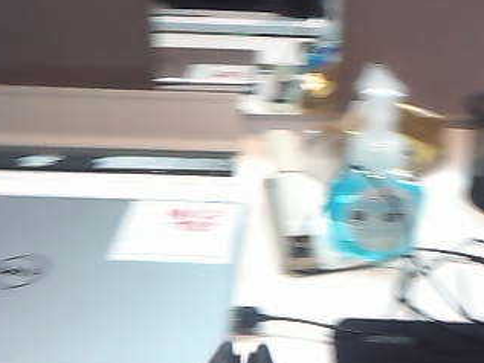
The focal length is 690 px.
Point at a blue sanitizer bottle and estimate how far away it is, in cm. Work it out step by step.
Pixel: (374, 197)
Edge pixels: (364, 258), (396, 80)
Size in the image = √((396 − 364)² + (258 − 80)²) = 181 px
Real size ≈ 15.3 cm
Depth = focal length × real size / size in the image = 690 × 15.3 / 181 = 58.3 cm
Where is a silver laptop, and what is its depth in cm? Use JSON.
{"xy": [52, 304], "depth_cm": 48.3}
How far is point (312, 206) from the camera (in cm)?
58.9
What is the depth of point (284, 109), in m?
0.820
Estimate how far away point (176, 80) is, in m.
0.804
